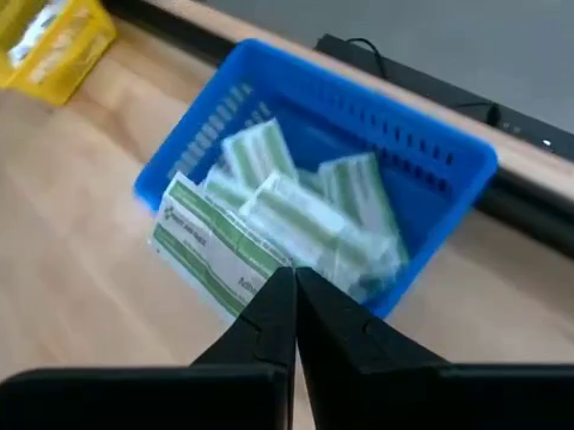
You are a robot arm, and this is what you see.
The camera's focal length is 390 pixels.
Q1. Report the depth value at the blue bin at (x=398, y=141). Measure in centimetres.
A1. 20.1 cm

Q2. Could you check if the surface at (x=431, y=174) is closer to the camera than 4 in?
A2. No

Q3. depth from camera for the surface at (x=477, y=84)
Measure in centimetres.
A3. 113.3 cm

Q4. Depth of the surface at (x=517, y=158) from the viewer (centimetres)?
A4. 20.5 cm

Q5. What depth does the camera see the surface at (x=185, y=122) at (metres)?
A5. 0.221 m

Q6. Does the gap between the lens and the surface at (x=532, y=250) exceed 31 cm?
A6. No

